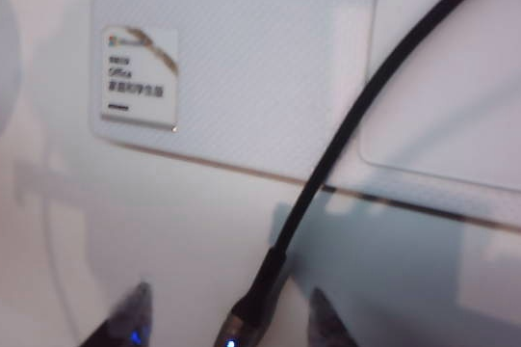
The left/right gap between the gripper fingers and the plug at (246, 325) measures 0.2 cm to the right.
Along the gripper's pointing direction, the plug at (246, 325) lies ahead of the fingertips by 1.6 cm.
